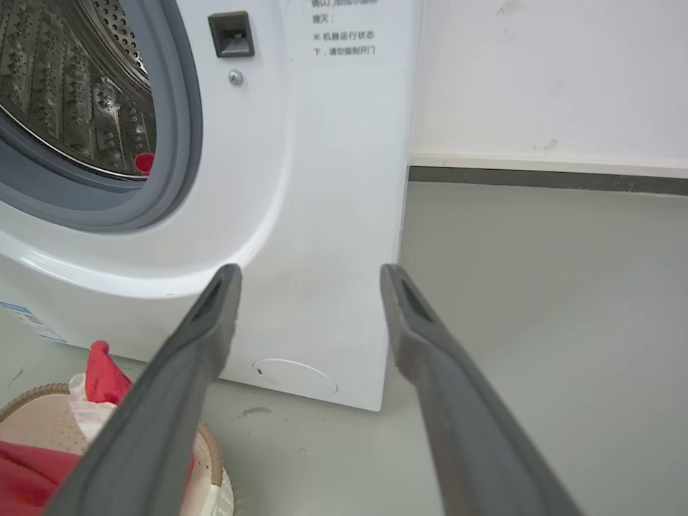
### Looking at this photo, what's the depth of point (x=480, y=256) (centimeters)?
71.6 cm

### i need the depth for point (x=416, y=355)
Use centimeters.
8.7 cm

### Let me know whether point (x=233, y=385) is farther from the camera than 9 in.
yep

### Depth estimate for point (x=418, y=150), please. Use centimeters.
84.3 cm

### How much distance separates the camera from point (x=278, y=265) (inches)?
11.5 in

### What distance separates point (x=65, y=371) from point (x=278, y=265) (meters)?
0.551 m

